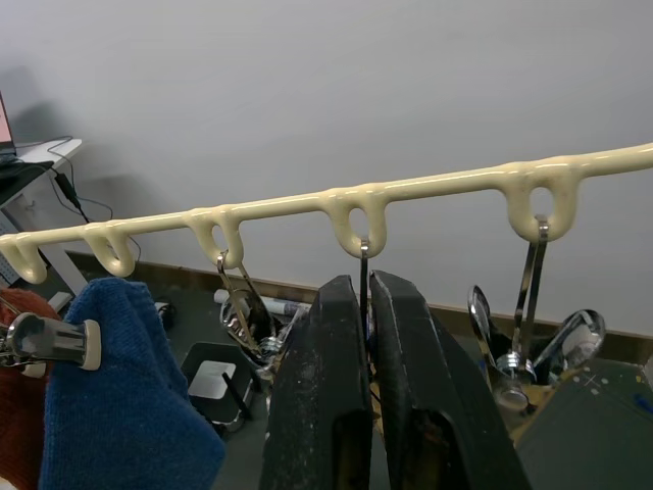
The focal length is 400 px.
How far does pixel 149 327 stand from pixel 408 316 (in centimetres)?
16.5

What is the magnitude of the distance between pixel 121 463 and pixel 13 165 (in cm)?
105.5

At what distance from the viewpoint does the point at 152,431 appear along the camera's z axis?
18.5cm

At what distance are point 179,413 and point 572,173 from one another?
198mm

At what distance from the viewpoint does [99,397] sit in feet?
0.571

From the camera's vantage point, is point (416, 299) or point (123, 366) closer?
point (416, 299)

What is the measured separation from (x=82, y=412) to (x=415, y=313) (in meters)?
0.162

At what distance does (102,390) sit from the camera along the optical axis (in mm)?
175

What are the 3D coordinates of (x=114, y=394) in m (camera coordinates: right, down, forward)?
(-0.095, 0.069, 0.178)

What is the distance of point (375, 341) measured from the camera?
0.086 metres

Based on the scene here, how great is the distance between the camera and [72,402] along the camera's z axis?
16.6 centimetres

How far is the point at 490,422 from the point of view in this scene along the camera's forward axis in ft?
0.202

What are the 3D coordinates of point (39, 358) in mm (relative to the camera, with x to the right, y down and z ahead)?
(-110, 45, 151)

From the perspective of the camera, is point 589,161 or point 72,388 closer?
point 589,161

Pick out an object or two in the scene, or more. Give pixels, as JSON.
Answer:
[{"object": "metal clip", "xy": [364, 268]}]

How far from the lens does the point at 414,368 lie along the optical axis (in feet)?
0.215

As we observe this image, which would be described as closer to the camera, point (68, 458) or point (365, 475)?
point (365, 475)

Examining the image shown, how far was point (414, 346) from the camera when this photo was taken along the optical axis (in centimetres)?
7.0
